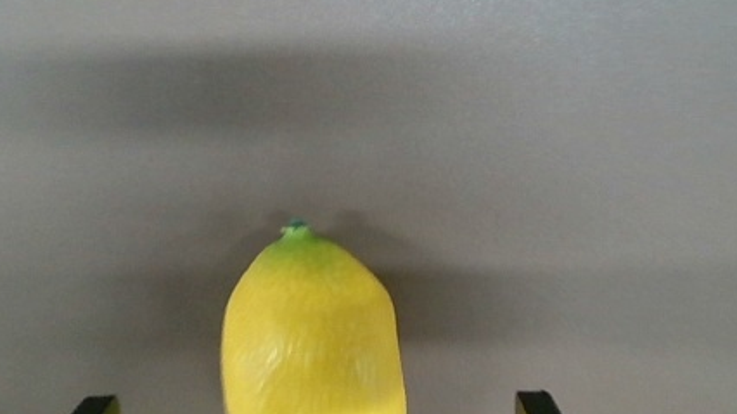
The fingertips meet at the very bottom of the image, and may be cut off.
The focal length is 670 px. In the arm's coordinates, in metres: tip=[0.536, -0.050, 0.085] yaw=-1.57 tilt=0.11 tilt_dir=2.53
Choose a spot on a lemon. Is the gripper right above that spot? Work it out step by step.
Lemon: at (315, 362)
Where the gripper would land: (333, 334)
Gap right in the picture ≈ -0.005 m
Gap up in the picture ≈ -0.007 m
Picture right, in the arm's axes = (cos(yaw), sin(yaw)) = (cos(-1.57), sin(-1.57)) = (0.001, -1.000)
Picture up, in the arm's axes = (-sin(yaw), cos(yaw)) = (1.000, 0.001)
Move = gap right × picture right + gap up × picture up = -0.005 × (0.001, -1.000) + (-0.007) × (1.000, 0.001) = (-0.007, 0.005) m
Target = tip + move = (0.536, -0.050) + (-0.007, 0.005) = (0.529, -0.045) m
Length of the move = √((-0.007)² + 0.005²) = 0.009 m
Lined up (within 0.02 m)? 0.009 < 0.02, so yes
